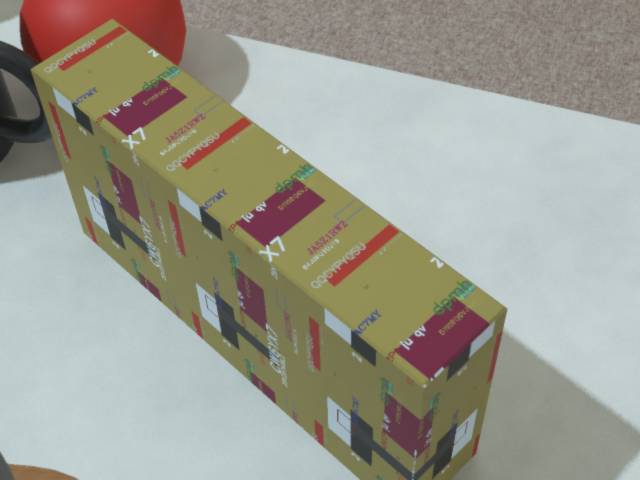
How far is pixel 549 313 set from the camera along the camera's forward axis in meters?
0.40

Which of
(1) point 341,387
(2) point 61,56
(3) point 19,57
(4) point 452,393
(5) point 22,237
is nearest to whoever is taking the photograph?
(4) point 452,393

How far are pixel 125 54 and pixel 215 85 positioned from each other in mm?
121

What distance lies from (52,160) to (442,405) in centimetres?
22.7

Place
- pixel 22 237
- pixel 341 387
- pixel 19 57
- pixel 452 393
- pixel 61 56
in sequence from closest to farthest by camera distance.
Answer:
pixel 452 393, pixel 341 387, pixel 61 56, pixel 19 57, pixel 22 237

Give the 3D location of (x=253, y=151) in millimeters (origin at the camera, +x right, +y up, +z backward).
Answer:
(-21, 28, -329)

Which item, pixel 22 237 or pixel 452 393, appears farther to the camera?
pixel 22 237

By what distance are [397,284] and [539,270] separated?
5.13 inches

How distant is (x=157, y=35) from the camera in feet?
1.42

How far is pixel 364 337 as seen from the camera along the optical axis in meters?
0.29

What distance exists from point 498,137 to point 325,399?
0.17m

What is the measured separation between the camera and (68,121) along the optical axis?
358mm

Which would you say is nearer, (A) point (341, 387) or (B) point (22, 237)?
(A) point (341, 387)

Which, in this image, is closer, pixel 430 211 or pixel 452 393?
pixel 452 393

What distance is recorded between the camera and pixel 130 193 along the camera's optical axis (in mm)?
356

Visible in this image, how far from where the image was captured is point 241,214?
314mm

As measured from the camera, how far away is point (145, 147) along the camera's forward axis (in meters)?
0.33

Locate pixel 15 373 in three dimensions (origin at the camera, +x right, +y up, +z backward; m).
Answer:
(-0.112, -0.049, -0.388)

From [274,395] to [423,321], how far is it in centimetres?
9.9

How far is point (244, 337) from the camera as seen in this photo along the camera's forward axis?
1.175ft

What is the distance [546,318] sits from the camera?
1.304ft

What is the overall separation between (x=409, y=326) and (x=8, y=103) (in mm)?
240

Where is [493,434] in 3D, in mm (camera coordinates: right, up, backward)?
(61, -68, -369)
